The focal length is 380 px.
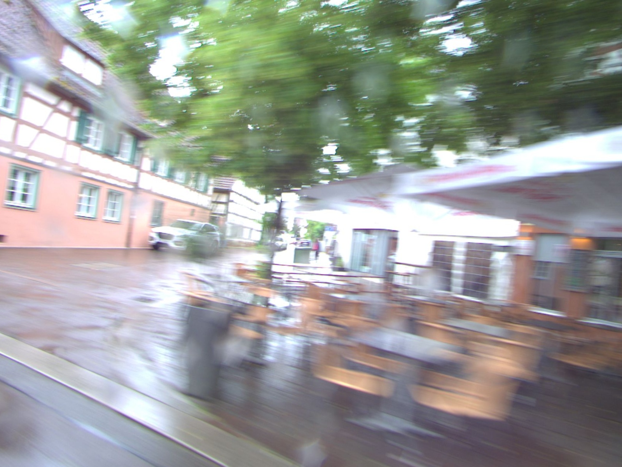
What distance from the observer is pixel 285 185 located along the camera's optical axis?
22.4 feet

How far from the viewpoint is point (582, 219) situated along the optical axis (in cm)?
648

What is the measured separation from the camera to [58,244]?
1395 centimetres

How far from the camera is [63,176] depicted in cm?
1389

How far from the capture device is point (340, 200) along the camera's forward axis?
882 cm

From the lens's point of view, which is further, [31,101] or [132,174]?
[132,174]

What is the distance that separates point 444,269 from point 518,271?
402cm

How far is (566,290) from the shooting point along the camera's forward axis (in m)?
9.07

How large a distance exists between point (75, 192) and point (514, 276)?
15062 millimetres

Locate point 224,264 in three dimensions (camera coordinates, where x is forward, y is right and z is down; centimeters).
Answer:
(331, -73, 25)

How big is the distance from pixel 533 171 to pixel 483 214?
238cm

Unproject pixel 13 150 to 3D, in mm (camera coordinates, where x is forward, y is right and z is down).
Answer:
(12121, -9095, -2452)

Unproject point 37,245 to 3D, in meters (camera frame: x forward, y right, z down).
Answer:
(13.09, -9.12, 0.40)

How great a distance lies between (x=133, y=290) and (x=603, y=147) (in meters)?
8.53

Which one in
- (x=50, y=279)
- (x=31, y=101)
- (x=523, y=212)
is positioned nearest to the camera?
(x=523, y=212)

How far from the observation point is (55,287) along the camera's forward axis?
7.50m

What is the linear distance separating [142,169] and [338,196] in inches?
508

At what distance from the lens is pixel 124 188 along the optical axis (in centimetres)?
1704

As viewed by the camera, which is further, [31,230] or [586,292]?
[31,230]

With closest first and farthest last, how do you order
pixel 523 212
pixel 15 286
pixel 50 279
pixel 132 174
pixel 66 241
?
1. pixel 523 212
2. pixel 15 286
3. pixel 50 279
4. pixel 66 241
5. pixel 132 174

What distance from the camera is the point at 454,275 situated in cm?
1490

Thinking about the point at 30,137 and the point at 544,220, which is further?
the point at 30,137

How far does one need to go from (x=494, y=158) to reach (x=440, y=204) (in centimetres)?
156
